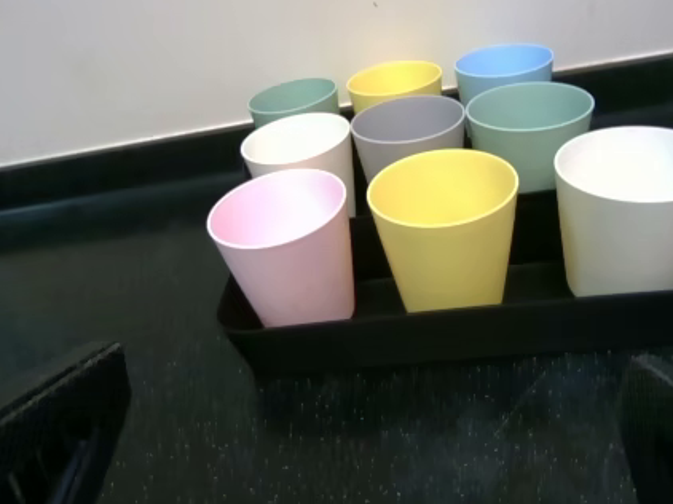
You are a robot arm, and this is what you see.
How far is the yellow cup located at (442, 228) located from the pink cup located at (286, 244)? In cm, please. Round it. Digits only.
8

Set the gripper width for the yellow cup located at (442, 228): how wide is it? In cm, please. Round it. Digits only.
7

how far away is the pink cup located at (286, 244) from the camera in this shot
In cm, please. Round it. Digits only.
25

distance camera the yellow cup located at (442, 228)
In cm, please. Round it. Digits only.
24

